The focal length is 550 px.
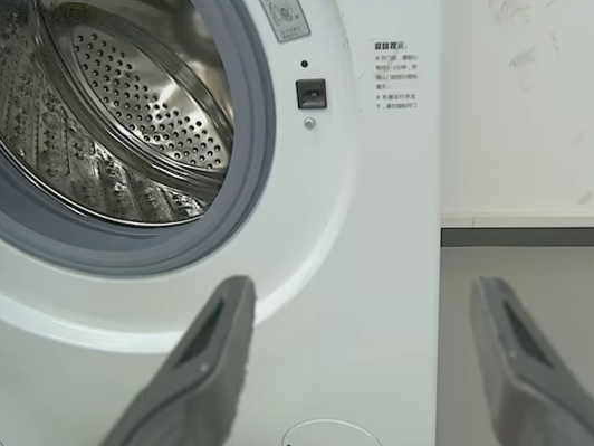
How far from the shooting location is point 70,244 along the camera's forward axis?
56.3 cm

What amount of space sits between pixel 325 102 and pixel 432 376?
0.282m

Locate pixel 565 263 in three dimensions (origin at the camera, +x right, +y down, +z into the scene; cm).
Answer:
(51.9, 7.7, 103.1)

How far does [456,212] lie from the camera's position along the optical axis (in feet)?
3.582

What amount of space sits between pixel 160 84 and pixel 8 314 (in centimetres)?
41.6

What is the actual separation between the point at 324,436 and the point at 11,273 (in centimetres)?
36.7

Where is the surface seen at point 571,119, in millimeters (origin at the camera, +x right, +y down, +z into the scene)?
(489, -187, 965)

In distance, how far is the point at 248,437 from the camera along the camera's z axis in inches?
24.33

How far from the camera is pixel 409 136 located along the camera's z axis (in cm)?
41.3

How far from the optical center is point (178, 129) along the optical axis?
89.6 cm

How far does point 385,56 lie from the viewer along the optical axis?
38.9 centimetres

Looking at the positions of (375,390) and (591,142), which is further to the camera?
(591,142)

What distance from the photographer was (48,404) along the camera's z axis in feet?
2.149

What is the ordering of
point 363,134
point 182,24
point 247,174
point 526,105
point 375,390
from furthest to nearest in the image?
point 526,105 → point 182,24 → point 375,390 → point 247,174 → point 363,134

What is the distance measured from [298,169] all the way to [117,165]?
499 mm

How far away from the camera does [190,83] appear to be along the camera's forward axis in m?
0.857

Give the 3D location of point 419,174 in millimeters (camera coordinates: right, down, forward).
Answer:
(94, -37, 426)

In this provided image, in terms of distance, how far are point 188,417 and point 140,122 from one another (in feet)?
2.860

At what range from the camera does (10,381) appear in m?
0.649

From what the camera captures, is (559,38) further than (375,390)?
Yes

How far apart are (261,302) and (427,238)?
179mm

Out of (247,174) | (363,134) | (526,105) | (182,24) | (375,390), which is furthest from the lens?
(526,105)

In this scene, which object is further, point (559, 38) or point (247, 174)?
point (559, 38)
